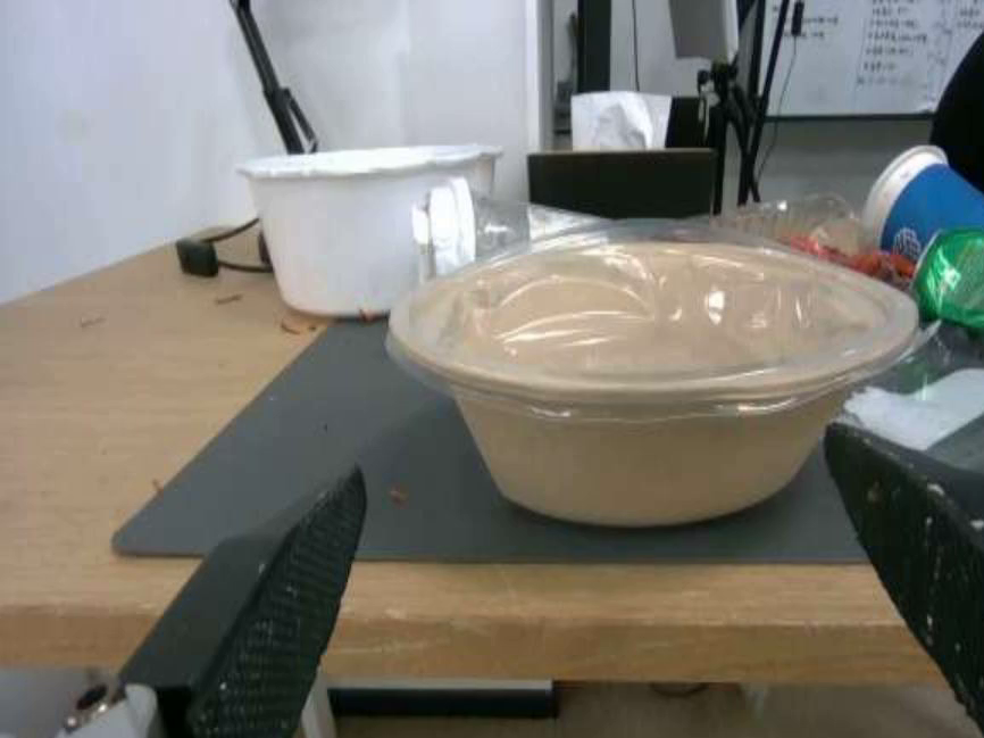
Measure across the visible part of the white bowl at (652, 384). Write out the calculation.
Physical span ≈ 12.4 cm
Edge pixels: (652, 241), (652, 524)
Apparent span = 524 - 241 = 283 px
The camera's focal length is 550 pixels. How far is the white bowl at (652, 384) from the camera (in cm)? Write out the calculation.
Distance = focal length · physical span / apparent span = 550 · 12.4 / 283 = 24.1 cm
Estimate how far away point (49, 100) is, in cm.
75.1
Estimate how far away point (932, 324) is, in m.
0.370
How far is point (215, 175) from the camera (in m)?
0.778
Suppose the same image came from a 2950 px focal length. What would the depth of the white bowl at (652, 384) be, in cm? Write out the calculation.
Distance = focal length · physical span / apparent span = 2950 · 12.4 / 283 = 129.3 cm
